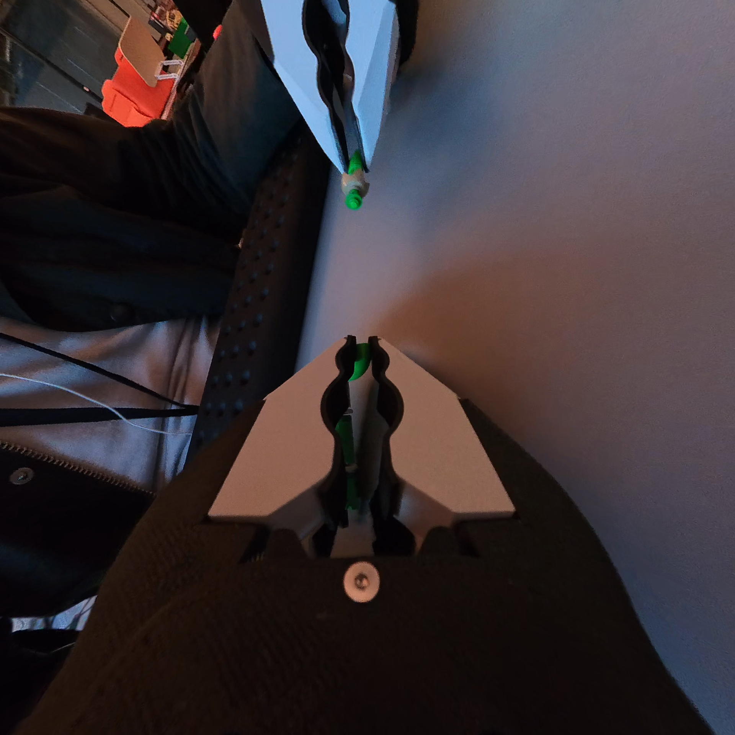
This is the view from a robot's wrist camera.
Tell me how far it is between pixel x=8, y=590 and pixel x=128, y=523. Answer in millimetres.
70 mm
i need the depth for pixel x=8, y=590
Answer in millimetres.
214 mm
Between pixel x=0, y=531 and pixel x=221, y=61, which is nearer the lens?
Pixel x=0, y=531
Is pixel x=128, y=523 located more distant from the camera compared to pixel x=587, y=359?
Yes
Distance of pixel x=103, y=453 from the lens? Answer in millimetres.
266 mm
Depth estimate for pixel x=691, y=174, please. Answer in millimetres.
100 mm
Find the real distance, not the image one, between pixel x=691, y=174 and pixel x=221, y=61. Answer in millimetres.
337 mm
